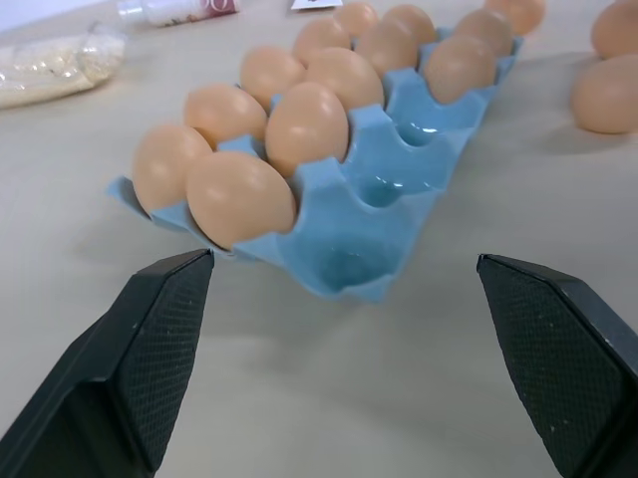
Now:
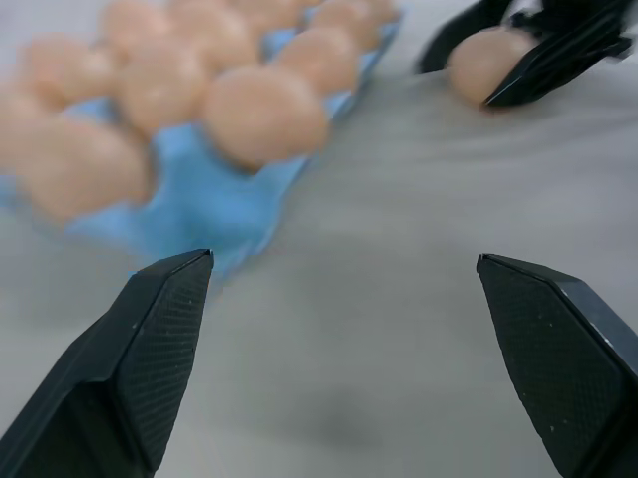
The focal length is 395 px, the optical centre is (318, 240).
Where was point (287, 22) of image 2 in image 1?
[405, 61]
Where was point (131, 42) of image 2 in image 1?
[267, 85]
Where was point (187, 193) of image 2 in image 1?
[325, 222]
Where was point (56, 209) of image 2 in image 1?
[217, 233]
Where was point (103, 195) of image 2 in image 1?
[256, 222]
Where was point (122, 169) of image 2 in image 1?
[272, 200]
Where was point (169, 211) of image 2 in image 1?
[309, 238]
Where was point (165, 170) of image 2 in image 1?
[307, 201]
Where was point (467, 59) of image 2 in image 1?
[593, 87]
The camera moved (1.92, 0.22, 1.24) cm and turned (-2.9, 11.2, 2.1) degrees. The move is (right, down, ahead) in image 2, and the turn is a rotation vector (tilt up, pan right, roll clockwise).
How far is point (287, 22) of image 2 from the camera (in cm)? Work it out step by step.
Match in image 1: (405, 61)
Lens distortion: small
With the camera's turn undone = (405, 61) rotated by (2.9, -11.2, -2.1) degrees = (321, 39)
Parallax in x = 321 - 287 = 34 px
Pixels from centre = 321 - 318 = 3 px
Depth = (focal length × move right - pixels from centre × move ahead) / parallax = (395 × 1.92 - 3 × 1.24) / 34 = (758.4 - 3.72) / 34 = 754.68 / 34 = 22.2 cm
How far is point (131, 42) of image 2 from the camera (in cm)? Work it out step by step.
Match in image 1: (267, 85)
Lens distortion: small
With the camera's turn undone = (267, 85) rotated by (2.9, -11.2, -2.1) degrees = (177, 57)
Parallax in x = 177 - 131 = 46 px
Pixels from centre = 177 - 318 = -141 px
Depth = (focal length × move right - pixels from centre × move ahead) / parallax = (395 × 1.92 - (-141) × 1.24) / 46 = (758.4 - (-174.84)) / 46 = 933.24 / 46 = 20.3 cm
